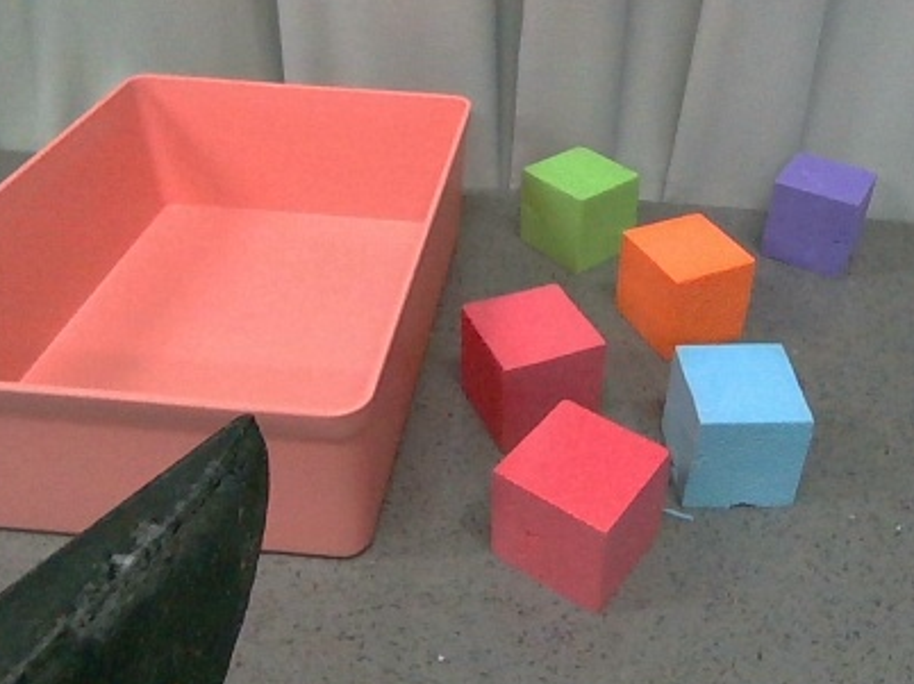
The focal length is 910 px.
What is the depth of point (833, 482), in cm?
48.2
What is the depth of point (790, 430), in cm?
43.8
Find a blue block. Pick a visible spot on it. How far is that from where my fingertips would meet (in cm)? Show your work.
Where the fingertips would meet: at (647, 450), depth ≈ 10.2 cm
Blue block: at (735, 410), depth ≈ 43.8 cm
Forward = object depth - fingertip depth = 43.8 - 10.2 = 33.6 cm
Right of the fingertips ≈ 7.7 cm
Down from the fingertips ≈ 4.1 cm
Total distance = sqrt(forward^2 + right^2 + down^2) = sqrt(33.6^2 + 7.7^2 + 4.1^2) = 34.7 cm
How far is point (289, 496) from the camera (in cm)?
39.2
